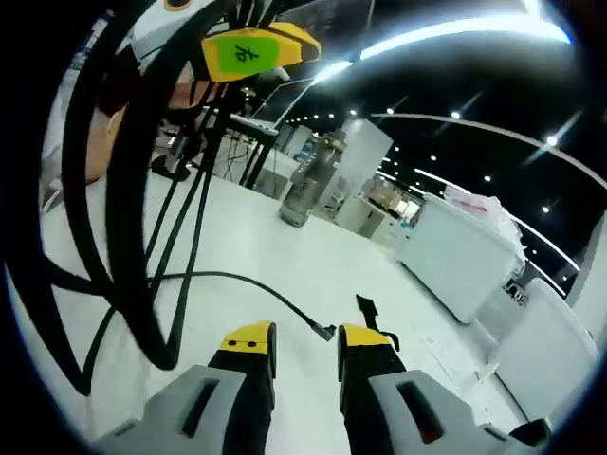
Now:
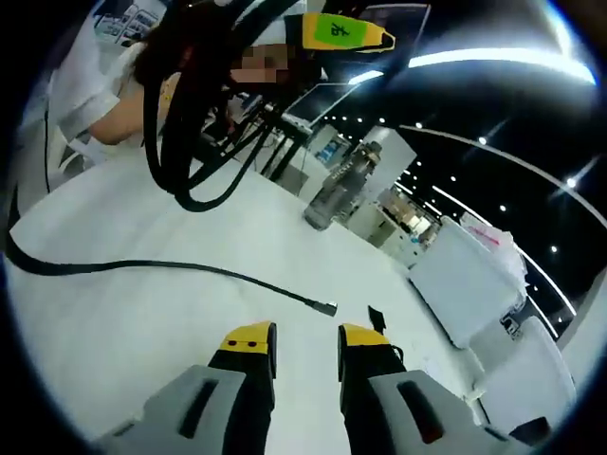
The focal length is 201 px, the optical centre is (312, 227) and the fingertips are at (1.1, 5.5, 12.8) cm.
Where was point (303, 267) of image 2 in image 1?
[280, 265]
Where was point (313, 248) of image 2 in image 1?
[293, 246]
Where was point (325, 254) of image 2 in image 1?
[305, 250]
